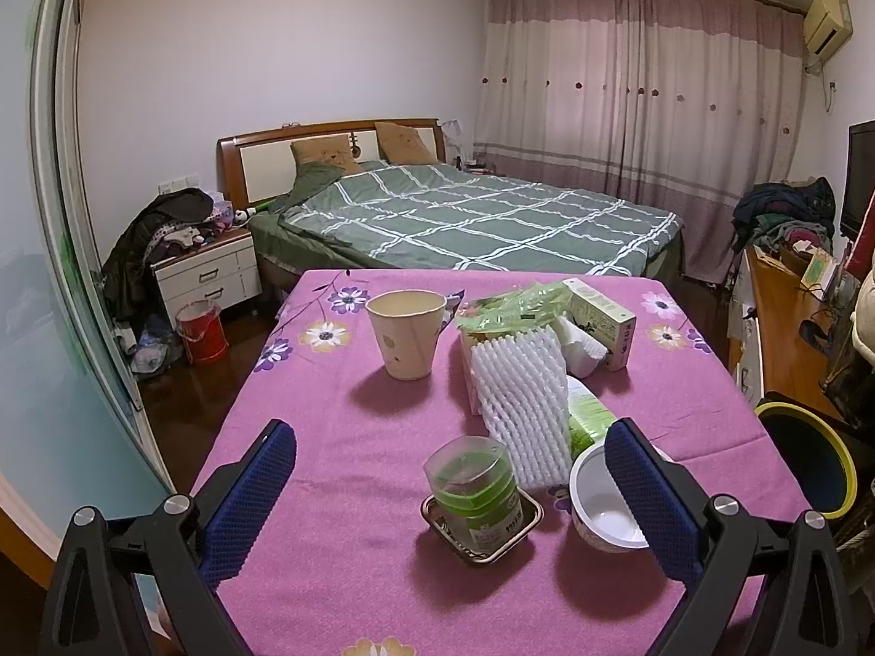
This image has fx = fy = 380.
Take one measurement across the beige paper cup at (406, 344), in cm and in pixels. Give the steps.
Real span ~ 9.9 cm
Edges: (406, 290), (406, 380)
Span in pixels = 380 - 290 = 90 px
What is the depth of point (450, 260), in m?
1.188
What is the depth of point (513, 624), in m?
0.187
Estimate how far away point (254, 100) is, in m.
1.854
